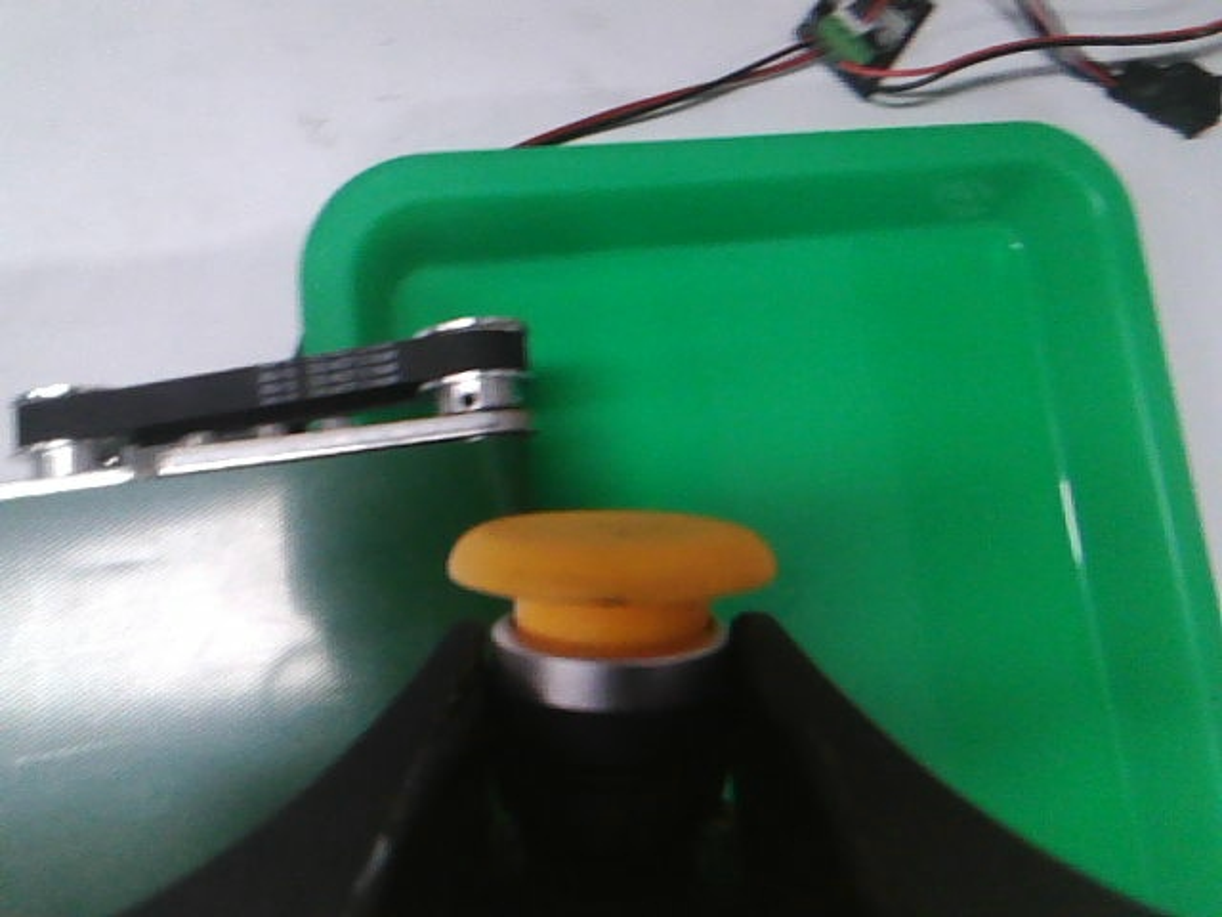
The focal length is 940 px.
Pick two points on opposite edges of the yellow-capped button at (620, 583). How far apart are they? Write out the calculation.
Physical span ≈ 3.5 cm
Endpoints: (459, 583), (764, 583)
Span in the image = 764 - 459 = 305 px
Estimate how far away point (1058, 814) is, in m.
0.292
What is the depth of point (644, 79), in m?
0.311
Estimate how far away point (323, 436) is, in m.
0.206
